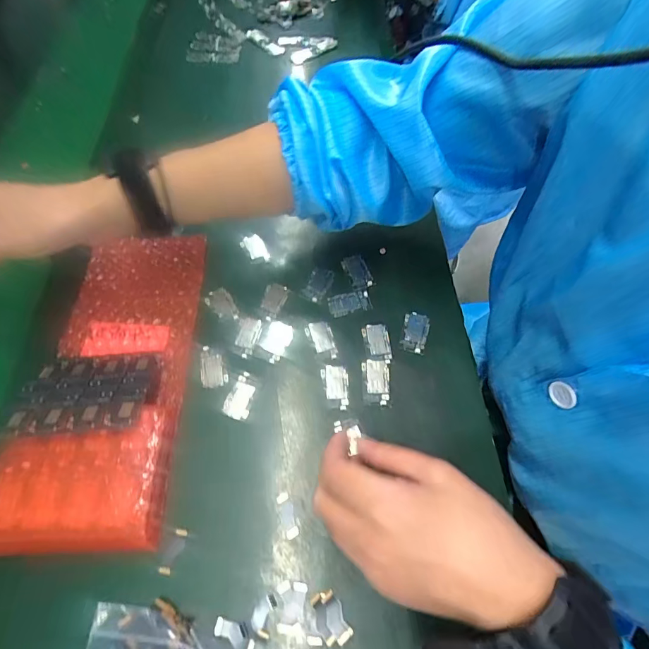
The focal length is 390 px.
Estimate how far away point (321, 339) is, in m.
0.34
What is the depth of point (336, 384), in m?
0.32
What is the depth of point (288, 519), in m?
0.28
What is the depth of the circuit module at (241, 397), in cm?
32.0
